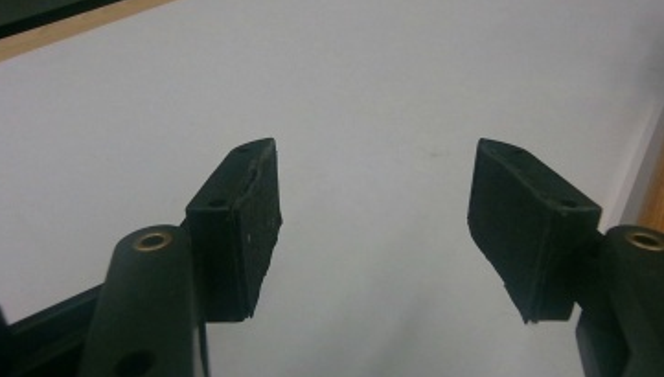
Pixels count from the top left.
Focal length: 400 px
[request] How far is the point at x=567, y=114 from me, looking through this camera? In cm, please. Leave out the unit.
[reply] 25.4
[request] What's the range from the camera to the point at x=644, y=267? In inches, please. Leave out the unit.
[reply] 2.5
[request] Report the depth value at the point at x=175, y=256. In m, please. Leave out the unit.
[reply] 0.071
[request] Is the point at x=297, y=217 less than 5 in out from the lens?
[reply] No
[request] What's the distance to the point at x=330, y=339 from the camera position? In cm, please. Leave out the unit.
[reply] 15.1
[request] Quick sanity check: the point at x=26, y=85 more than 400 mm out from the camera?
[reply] No
